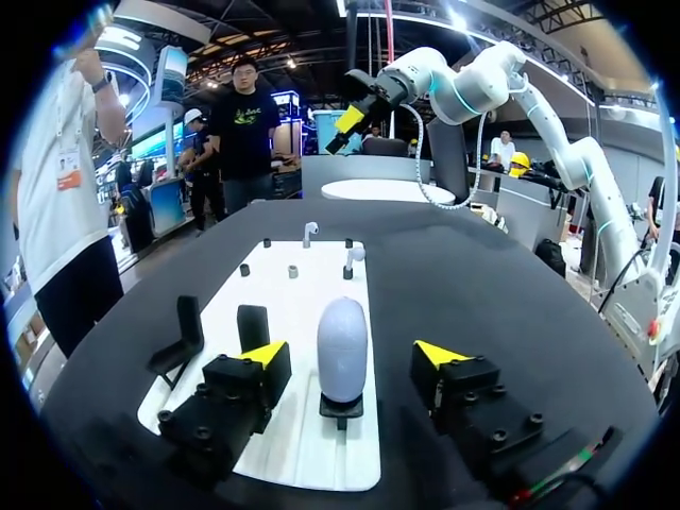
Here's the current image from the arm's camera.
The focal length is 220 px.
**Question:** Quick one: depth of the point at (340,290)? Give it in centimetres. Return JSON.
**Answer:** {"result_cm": 21.6}

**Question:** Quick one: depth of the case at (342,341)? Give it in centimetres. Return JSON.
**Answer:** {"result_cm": 9.2}

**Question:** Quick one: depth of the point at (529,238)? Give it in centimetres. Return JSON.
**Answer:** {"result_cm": 145.2}

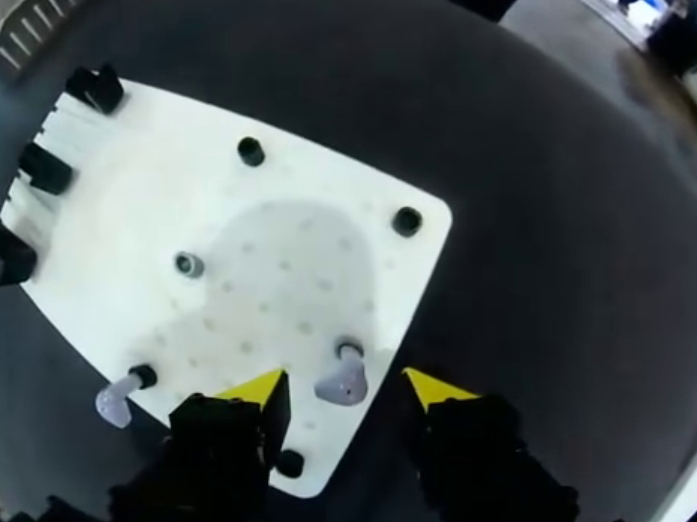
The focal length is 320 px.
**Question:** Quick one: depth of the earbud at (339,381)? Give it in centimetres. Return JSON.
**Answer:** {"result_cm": 10.0}

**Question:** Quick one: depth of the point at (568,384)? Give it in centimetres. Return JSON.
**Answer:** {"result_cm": 13.8}

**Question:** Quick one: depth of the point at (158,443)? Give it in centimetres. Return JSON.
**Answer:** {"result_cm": 12.6}

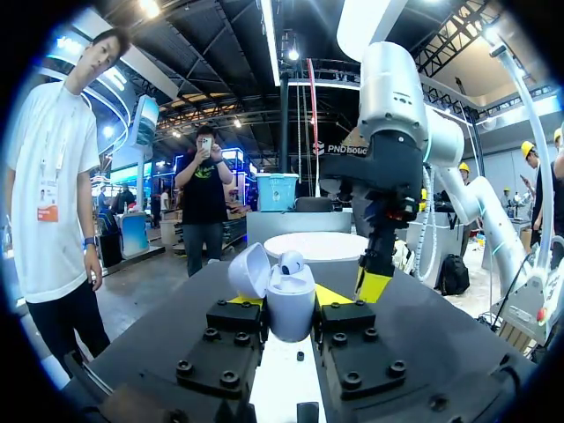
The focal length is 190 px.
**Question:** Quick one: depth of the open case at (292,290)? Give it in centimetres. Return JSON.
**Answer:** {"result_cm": 8.6}

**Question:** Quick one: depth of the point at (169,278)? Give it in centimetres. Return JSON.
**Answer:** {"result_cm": 188.0}

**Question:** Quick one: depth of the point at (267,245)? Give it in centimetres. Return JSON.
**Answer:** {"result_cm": 103.3}

